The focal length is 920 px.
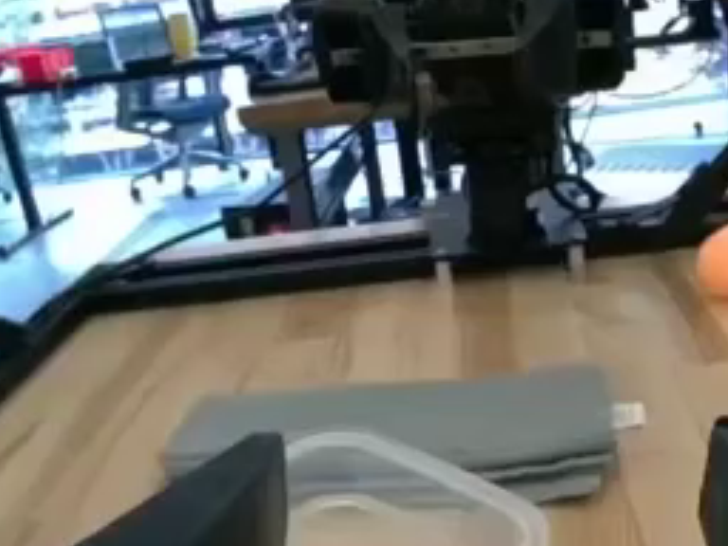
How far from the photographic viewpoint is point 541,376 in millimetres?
531

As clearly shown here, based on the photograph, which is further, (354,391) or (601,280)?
(601,280)

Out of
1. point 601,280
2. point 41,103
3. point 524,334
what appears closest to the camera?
point 524,334

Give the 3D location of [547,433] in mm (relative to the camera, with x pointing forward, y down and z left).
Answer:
(470, 83, -95)

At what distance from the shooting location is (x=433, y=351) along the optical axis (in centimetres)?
62.8

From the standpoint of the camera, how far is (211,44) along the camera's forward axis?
4084 millimetres

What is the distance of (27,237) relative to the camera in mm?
4138

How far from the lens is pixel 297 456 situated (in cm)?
47.6

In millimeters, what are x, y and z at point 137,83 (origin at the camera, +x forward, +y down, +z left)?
(4145, -830, 992)

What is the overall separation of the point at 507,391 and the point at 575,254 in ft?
0.780

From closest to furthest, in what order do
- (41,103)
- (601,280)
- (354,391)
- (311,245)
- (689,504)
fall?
(689,504)
(354,391)
(601,280)
(311,245)
(41,103)

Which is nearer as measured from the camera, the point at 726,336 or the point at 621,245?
the point at 726,336

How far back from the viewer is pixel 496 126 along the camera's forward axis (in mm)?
704

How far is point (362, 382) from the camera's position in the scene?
595mm

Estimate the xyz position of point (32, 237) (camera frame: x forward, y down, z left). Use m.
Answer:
(4.141, -0.153, 1.459)

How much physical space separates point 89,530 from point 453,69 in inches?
13.44

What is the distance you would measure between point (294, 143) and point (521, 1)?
1.576m

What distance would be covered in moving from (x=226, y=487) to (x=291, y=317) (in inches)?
25.54

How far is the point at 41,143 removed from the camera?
14.339 ft

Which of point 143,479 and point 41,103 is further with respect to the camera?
point 41,103

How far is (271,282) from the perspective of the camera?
798 mm

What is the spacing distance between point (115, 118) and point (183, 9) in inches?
22.87

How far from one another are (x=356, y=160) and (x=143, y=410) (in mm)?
2306
